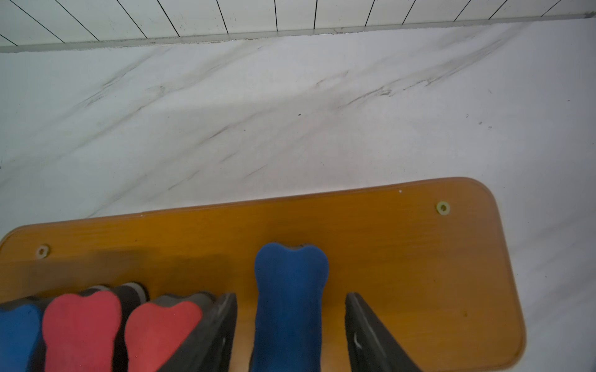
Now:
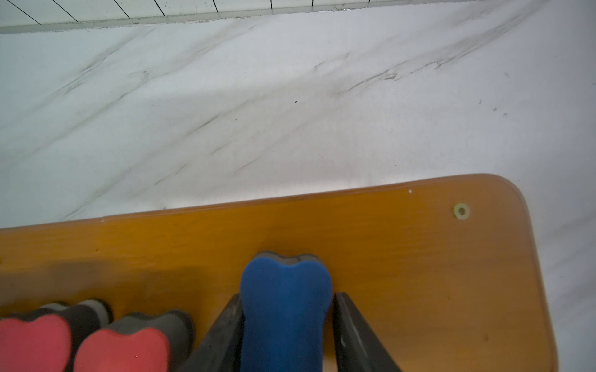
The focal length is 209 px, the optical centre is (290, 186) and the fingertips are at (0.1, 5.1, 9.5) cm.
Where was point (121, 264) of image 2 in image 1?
[156, 252]
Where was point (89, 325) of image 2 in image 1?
[132, 302]
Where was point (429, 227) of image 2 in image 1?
[416, 221]
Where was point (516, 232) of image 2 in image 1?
[489, 225]
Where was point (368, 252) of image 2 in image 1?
[365, 242]
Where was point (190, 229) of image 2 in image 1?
[215, 223]
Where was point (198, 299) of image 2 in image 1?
[221, 282]
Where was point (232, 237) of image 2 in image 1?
[251, 229]
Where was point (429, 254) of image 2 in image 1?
[417, 244]
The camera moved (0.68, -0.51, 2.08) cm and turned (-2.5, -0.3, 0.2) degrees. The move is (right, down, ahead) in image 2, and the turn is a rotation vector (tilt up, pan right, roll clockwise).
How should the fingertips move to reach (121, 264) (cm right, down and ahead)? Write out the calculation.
Match in image 1: (156, 252)
Lens distortion: small
Without the rotation = (156, 252) rotated by (2.5, 0.3, -0.2) degrees = (159, 242)
Parallax in x = 159 - 121 = 38 px
Pixels from centre = 159 - 290 = -131 px
Depth = (focal length × move right - pixels from centre × move ahead) / parallax = (209 × 0.68 - (-131) × 2.08) / 38 = (142.12 - (-272.48)) / 38 = 414.6 / 38 = 10.9 cm
Right of the camera ≈ -8.8 cm
Down from the camera ≈ 3.8 cm
From the fingertips = (right, down, depth) - fingertips = (-8.8, 3.8, 10.9) - (0.1, 5.1, 9.5) = (-8.9, -1.3, 1.4) cm
If I closed now, would that point be between the fingertips? no
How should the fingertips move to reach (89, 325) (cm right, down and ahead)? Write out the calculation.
Match in image 1: (132, 302)
Lens distortion: small
Without the rotation = (132, 302) rotated by (2.5, 0.3, -0.2) degrees = (138, 290)
Parallax in x = 138 - 89 = 49 px
Pixels from centre = 138 - 290 = -152 px
Depth = (focal length × move right - pixels from centre × move ahead) / parallax = (209 × 0.68 - (-152) × 2.08) / 49 = (142.12 - (-316.16)) / 49 = 458.28 / 49 = 9.4 cm
Right of the camera ≈ -9.0 cm
Down from the camera ≈ 5.9 cm
From the fingertips = (right, down, depth) - fingertips = (-9.0, 5.9, 9.4) - (0.1, 5.1, 9.5) = (-9.1, 0.8, -0.1) cm
If I closed now, would that point be between the fingertips? no
